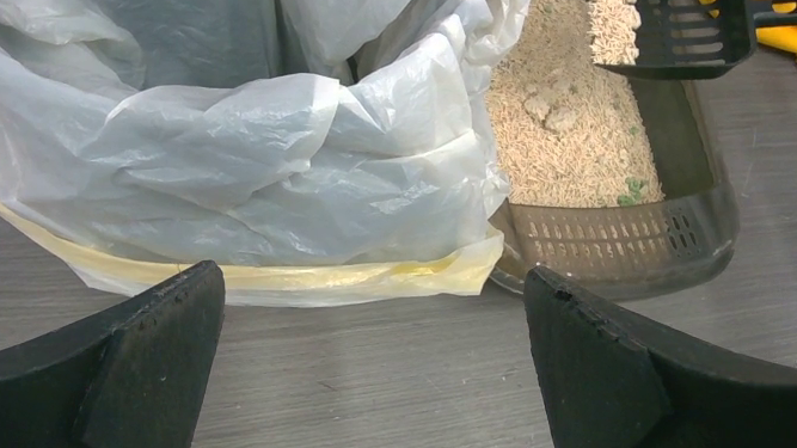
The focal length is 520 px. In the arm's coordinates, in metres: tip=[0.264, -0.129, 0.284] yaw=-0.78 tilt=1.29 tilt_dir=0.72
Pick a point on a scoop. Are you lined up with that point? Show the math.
Scoop: at (696, 38)
Where the gripper would land, going straight down: (300, 372)
Offset right in the picture ≈ 0.276 m
Offset up in the picture ≈ 0.236 m
Picture right, in the arm's axes = (cos(yaw), sin(yaw)) = (cos(-0.78), sin(-0.78)) = (0.711, -0.703)
Picture up, in the arm's axes = (-sin(yaw), cos(yaw)) = (0.703, 0.711)
Move = offset right × picture right + offset up × picture up = 0.276 × (0.711, -0.703) + 0.236 × (0.703, 0.711) = (0.362, -0.026) m
New position = tip + move = (0.264, -0.129) + (0.362, -0.026) = (0.626, -0.155) m
Length of the move = √(0.362² + (-0.026)²) = 0.363 m
Lined up (within 0.02 m)? 0.363 ≥ 0.02, so no
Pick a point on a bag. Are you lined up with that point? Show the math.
Bag: at (69, 66)
Where the gripper would land, going straight down: (300, 372)
Offset right in the picture ≈ -0.118 m
Offset up in the picture ≈ 0.098 m
Picture right, in the arm's axes = (cos(yaw), sin(yaw)) = (cos(-0.78), sin(-0.78)) = (0.711, -0.703)
Picture up, in the arm's axes = (-sin(yaw), cos(yaw)) = (0.703, 0.711)
Move = offset right × picture right + offset up × picture up = -0.118 × (0.711, -0.703) + 0.098 × (0.703, 0.711) = (-0.015, 0.153) m
New position = tip + move = (0.264, -0.129) + (-0.015, 0.153) = (0.249, 0.024) m
Length of the move = √((-0.015)² + 0.153²) = 0.154 m
Lined up (within 0.02 m)? 0.154 ≥ 0.02, so no
